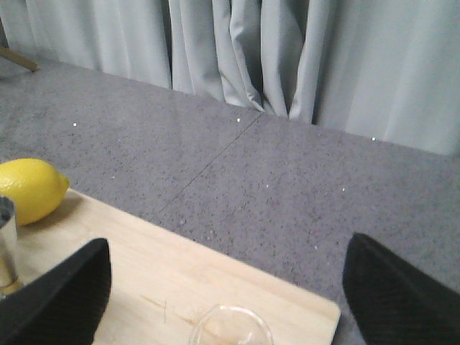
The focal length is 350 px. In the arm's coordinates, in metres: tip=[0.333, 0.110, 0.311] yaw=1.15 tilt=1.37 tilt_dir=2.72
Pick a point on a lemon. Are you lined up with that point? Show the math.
Lemon: at (31, 181)
Going straight down, the gripper lands: below the image
Error right in the image ≈ -0.190 m
Error up in the image ≈ 0.197 m
Image right, in the arm's axes = (cos(yaw), sin(yaw)) = (cos(1.15), sin(1.15)) = (0.408, 0.913)
Image up, in the arm's axes = (-sin(yaw), cos(yaw)) = (-0.913, 0.408)
Move = error right * image right + error up * image up = -0.190 * (0.408, 0.913) + 0.197 * (-0.913, 0.408) = (-0.257, -0.093) m
New position = tip + move = (0.333, 0.110) + (-0.257, -0.093) = (0.076, 0.017) m
Length of the move = sqrt((-0.257)^2 + (-0.093)^2) = 0.273 m
Lined up (within 0.02 m)? 0.273 >= 0.02, so no
